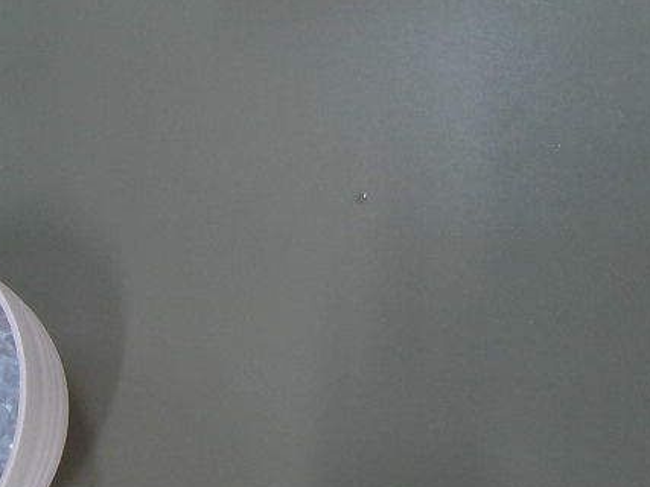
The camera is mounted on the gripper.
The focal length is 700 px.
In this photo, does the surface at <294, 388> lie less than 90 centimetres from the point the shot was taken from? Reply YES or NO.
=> YES.
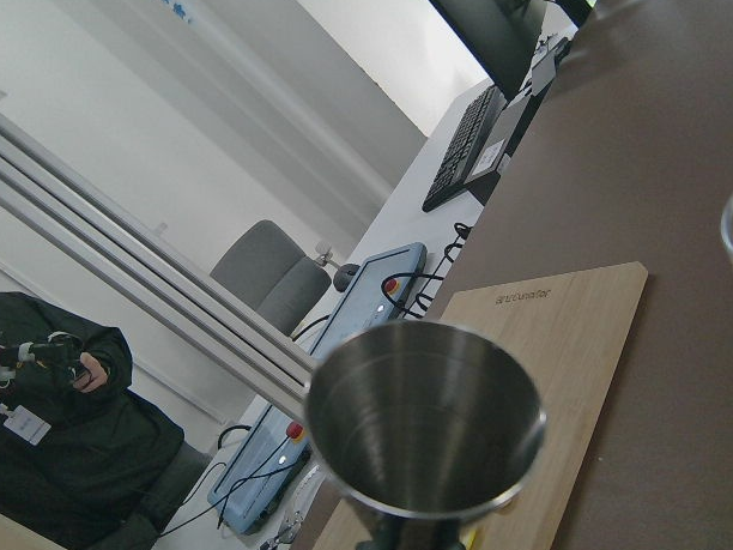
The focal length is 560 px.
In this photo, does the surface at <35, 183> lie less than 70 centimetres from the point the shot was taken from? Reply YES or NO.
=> YES.
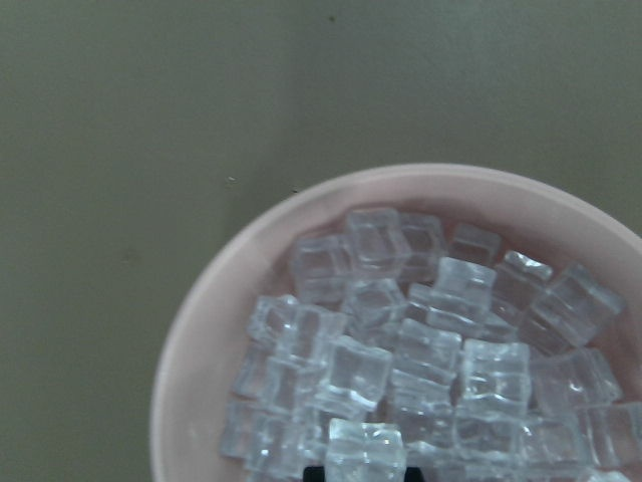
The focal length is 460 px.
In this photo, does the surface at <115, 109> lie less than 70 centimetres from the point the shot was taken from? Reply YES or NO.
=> YES.
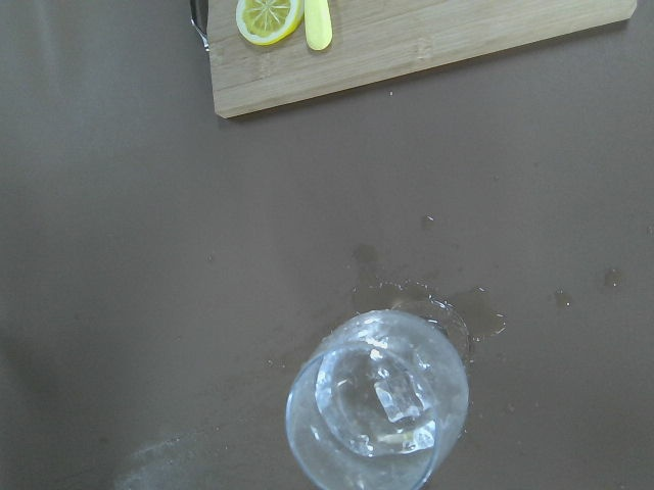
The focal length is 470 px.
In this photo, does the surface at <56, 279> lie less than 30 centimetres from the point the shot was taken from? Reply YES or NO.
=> NO.
